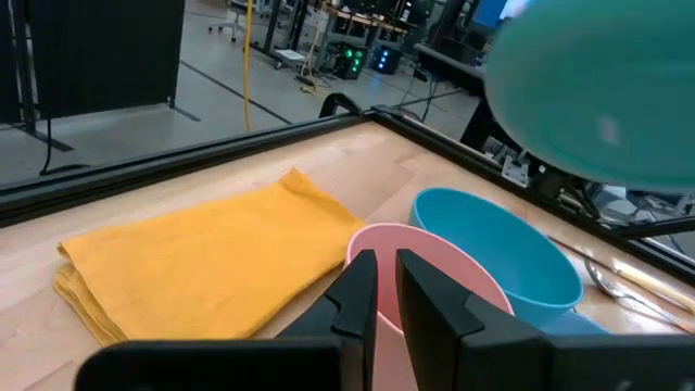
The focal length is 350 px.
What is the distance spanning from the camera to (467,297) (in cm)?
7.3

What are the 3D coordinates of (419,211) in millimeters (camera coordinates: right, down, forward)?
(63, 11, 318)

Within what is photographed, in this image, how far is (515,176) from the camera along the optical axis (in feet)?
2.220

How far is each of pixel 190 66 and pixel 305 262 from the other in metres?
3.070

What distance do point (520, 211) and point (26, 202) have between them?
61.6 centimetres

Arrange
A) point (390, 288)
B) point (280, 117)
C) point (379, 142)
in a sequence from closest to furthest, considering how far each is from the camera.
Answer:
point (390, 288) → point (379, 142) → point (280, 117)

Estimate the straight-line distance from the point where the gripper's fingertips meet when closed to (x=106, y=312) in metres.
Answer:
0.163

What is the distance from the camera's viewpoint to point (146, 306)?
0.648ft

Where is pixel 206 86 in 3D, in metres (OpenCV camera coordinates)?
(-1.070, -0.843, 2.610)

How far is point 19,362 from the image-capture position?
164 millimetres

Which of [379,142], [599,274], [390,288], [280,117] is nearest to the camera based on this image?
[390,288]

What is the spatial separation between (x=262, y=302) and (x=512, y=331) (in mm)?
198

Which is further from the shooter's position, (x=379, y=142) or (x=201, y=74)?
(x=201, y=74)

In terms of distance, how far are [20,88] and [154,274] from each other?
173.7 centimetres

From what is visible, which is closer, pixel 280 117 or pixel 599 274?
pixel 599 274

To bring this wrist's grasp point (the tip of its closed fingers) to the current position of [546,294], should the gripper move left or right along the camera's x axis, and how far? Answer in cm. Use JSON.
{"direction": "right", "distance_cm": 15.9}

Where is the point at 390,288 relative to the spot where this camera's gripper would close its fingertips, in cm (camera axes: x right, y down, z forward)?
(1.2, 3.1, 8.8)

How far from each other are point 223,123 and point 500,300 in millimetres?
2244

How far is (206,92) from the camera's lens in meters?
2.490

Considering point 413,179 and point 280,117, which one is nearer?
point 413,179

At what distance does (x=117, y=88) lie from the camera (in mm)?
1776

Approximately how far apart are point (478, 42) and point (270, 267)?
1115mm

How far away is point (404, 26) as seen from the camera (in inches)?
167.16

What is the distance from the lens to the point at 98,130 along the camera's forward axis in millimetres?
1652

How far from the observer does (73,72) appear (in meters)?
1.545

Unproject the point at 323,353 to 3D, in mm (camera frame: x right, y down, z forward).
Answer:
(-3, 16, 35)

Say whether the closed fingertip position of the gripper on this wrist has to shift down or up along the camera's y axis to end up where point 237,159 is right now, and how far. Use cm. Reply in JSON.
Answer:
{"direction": "up", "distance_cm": 6.5}
